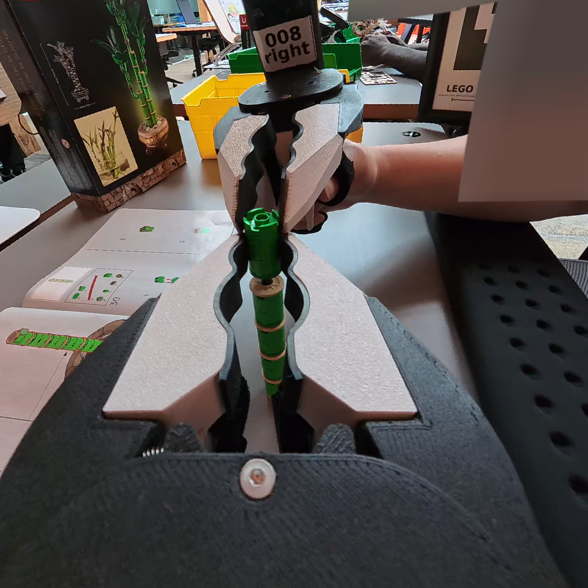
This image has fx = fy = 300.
Q: How far back from the lens is the spot at pixel (77, 130) in millimetres? Return JSON.
A: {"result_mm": 325}
Q: How far back from the lens is the spot at pixel (315, 288) in millimetres? Return JSON.
A: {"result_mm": 100}
Q: How far back from the lens is the spot at pixel (121, 132) in millimetres? Return JSON.
A: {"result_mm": 378}
